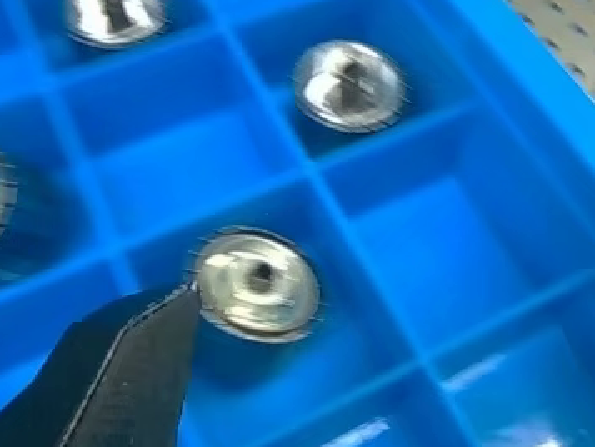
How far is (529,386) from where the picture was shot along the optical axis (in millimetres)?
169

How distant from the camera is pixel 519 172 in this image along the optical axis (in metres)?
0.169

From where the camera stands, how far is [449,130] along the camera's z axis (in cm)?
18.3

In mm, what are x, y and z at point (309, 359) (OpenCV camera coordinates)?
(4, 37, 176)

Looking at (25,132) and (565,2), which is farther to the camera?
(565,2)

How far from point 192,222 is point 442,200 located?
2.98 inches

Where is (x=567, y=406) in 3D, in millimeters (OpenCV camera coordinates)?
(72, 49, 167)

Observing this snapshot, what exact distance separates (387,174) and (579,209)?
0.055m

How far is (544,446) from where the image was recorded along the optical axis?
6.40 inches

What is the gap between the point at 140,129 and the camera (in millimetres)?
204

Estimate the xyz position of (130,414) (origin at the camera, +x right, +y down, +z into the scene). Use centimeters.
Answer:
(-1.9, 2.2, 7.5)

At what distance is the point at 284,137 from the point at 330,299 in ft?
0.152

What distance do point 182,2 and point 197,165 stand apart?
2.20 inches

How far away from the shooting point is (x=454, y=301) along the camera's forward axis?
18.1 centimetres

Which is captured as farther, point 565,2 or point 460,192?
point 565,2

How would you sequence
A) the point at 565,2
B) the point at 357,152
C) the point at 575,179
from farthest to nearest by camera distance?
the point at 565,2 > the point at 357,152 > the point at 575,179

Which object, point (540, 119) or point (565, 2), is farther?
point (565, 2)

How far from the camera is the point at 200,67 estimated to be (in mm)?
201

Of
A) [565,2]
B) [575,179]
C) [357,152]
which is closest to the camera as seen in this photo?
[575,179]

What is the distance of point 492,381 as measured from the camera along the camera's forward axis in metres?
0.171

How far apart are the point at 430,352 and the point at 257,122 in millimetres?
85

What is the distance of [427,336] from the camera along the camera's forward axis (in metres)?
0.178

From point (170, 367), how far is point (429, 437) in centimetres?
9.0
